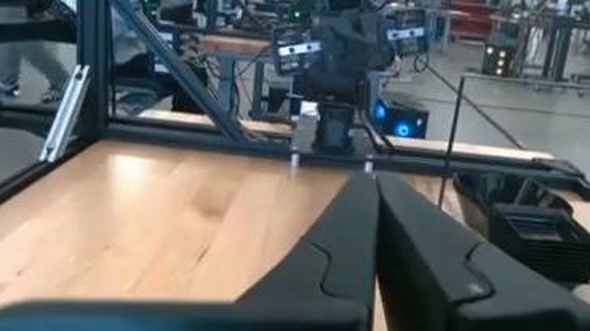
### Which sits in front relative to the camera, pixel column 363, row 211 or pixel column 530, row 251?
pixel column 363, row 211

### What depth would a depth sensor at the camera report for pixel column 149, row 138, in centimetres?
63.4

### How far into the scene is pixel column 154, row 275, counting from the camera, in centimetres?
38.6

### Can you tell how far pixel column 287, row 290 is from the camera, in centimetres?
6.3

### What's the depth of pixel column 115, row 176 in this frame, in centimetres?
53.5

